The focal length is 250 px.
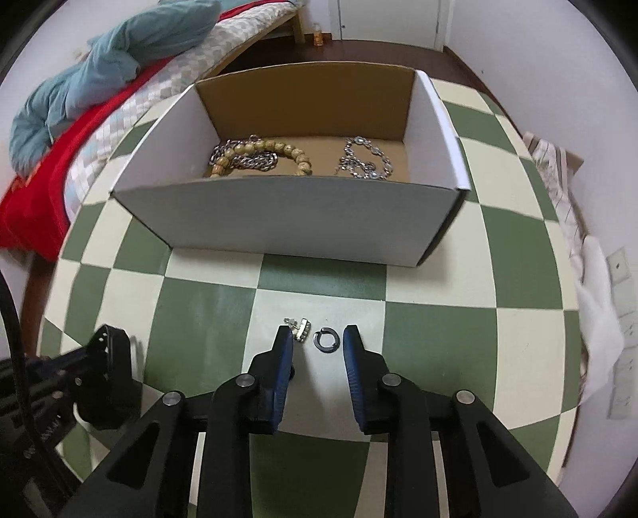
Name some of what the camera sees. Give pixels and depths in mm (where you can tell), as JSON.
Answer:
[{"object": "wooden bead bracelet", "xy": [263, 154]}, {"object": "white cardboard box", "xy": [287, 215], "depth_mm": 109}, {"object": "gold earring", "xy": [300, 328], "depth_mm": 132}, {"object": "small dark ring", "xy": [326, 340]}, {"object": "blue quilt", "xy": [104, 68]}]

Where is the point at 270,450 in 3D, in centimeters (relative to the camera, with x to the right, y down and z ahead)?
(-2.6, 10.1, 10.8)

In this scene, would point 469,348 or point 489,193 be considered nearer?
point 469,348

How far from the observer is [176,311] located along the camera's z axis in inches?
5.67

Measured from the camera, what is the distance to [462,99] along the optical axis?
21.2 centimetres

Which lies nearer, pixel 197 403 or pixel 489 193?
pixel 197 403

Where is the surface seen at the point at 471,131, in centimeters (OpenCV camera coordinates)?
(15.8, -14.2, 18.5)

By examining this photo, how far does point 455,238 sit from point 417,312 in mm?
59

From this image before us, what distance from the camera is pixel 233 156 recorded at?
7.03 inches

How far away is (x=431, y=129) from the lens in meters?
0.104

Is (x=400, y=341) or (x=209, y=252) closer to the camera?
(x=400, y=341)

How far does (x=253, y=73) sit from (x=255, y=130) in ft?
0.192

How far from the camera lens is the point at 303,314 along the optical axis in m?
0.137

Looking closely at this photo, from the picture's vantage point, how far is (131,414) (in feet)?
0.354

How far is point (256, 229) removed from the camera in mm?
125

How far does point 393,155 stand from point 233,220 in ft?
0.439

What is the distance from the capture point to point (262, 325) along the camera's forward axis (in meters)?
0.136

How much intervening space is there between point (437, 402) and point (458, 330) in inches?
3.00
